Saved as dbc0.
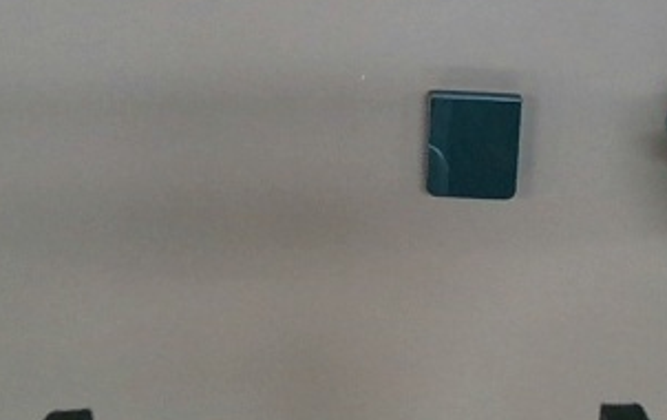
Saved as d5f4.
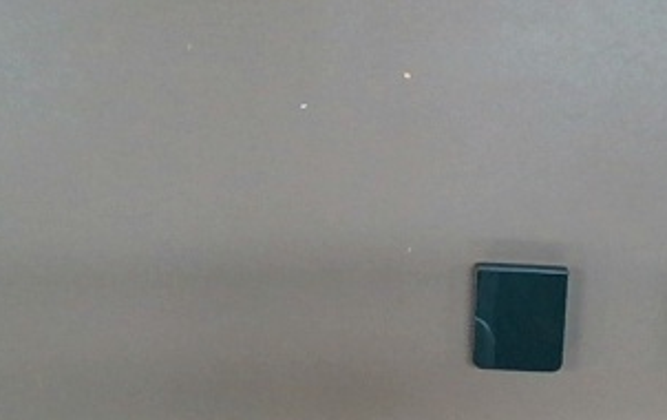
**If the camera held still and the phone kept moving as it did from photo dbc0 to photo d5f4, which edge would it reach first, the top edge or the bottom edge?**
the bottom edge

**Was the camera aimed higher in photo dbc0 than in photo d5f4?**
no

